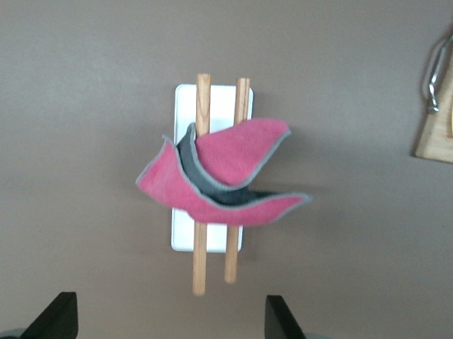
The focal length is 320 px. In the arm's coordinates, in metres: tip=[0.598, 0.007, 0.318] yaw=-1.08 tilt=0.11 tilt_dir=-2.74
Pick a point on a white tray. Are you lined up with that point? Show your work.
White tray: at (223, 94)
Where the gripper would land: (186, 190)
Gap right in the image: about 0.053 m
Gap up in the image: about 0.136 m
Image right, in the arm's axes = (cos(yaw), sin(yaw)) = (cos(-1.08), sin(-1.08)) = (0.471, -0.882)
Image up, in the arm's axes = (-sin(yaw), cos(yaw)) = (0.882, 0.471)
Move = gap right * image right + gap up * image up = 0.053 * (0.471, -0.882) + 0.136 * (0.882, 0.471) = (0.145, 0.017) m
Target = tip + move = (0.598, 0.007) + (0.145, 0.017) = (0.743, 0.024) m
Length of the move = sqrt(0.145^2 + 0.017^2) = 0.146 m
Lined up (within 0.02 m)? 0.146 >= 0.02, so no
